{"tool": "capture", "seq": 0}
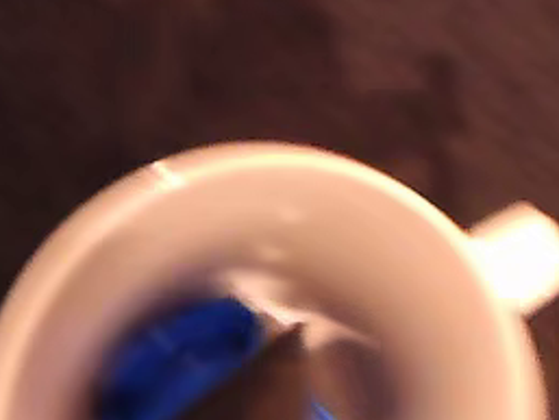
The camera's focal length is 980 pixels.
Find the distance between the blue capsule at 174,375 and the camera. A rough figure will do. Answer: 185 millimetres
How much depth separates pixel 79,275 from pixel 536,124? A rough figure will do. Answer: 94 millimetres
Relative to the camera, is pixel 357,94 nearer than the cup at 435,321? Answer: no
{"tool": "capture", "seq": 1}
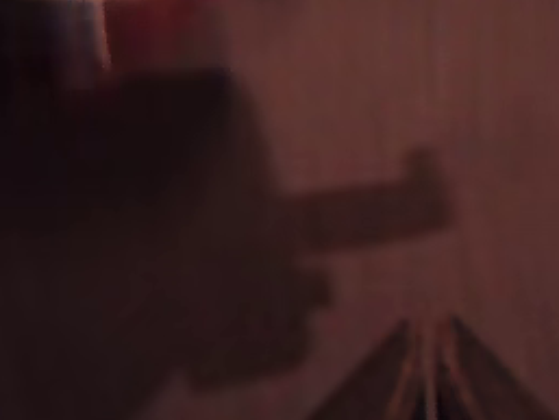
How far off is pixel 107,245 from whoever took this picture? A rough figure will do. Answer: 244 millimetres
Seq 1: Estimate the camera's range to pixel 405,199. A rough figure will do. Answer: 261 millimetres
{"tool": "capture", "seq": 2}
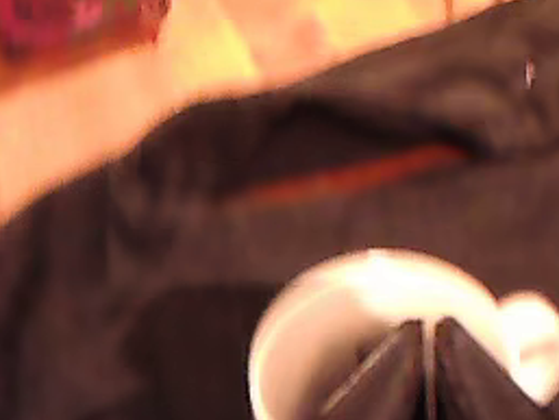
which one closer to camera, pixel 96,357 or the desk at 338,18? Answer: pixel 96,357
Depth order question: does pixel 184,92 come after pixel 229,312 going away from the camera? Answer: yes
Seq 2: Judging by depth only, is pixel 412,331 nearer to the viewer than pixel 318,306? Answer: yes
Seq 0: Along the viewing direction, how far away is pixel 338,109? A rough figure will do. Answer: 248 millimetres
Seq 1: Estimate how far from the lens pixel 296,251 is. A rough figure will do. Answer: 251 millimetres
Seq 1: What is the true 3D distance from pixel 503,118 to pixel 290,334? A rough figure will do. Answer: 89 millimetres
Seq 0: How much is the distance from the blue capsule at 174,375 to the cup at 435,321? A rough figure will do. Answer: 49 millimetres
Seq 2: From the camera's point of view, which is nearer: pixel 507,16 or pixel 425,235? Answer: pixel 425,235
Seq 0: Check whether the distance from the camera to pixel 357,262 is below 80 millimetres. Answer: no
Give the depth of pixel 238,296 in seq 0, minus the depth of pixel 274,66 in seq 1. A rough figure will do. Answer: -78 millimetres
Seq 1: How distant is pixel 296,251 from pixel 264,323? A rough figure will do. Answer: 20 millimetres
